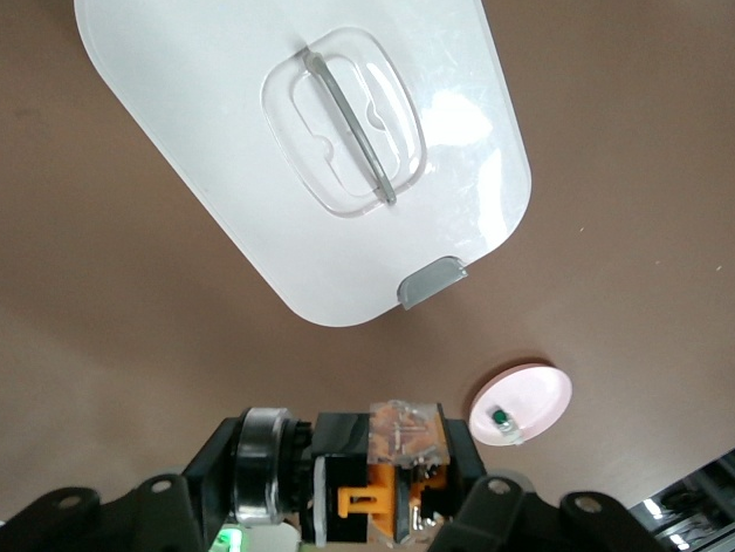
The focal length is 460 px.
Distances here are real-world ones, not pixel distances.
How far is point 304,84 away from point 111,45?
0.12 meters

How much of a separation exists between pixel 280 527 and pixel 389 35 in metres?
0.79

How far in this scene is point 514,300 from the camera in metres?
0.65

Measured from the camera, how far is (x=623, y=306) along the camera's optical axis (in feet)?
2.33

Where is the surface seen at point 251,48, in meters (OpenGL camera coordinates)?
(-0.073, 0.143, -0.286)

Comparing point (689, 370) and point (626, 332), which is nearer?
point (626, 332)

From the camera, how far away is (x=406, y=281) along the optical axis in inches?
15.75

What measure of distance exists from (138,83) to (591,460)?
102.7 centimetres

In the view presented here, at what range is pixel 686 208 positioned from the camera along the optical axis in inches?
24.98

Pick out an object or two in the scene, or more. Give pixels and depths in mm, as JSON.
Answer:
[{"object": "orange switch", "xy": [378, 499], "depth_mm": 123}]

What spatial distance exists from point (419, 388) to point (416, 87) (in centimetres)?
49.4

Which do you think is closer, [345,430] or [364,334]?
[345,430]

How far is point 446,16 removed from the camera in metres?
0.30

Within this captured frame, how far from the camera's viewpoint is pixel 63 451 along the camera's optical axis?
0.62 meters

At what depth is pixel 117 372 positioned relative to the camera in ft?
1.87

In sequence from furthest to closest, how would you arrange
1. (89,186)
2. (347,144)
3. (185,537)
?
(89,186), (347,144), (185,537)

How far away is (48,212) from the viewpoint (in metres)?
0.46

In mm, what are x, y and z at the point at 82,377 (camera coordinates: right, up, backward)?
(-356, -127, -564)
